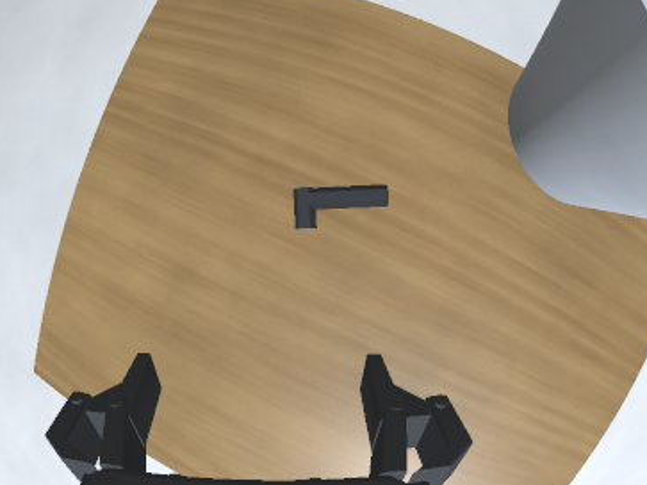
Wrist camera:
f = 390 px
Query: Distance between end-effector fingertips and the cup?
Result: 0.139 m.
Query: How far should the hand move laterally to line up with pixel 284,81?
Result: 0.010 m right.
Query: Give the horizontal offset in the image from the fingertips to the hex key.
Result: 0.028 m right.
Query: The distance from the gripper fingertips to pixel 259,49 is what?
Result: 0.130 m.
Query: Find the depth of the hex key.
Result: 0.135 m.
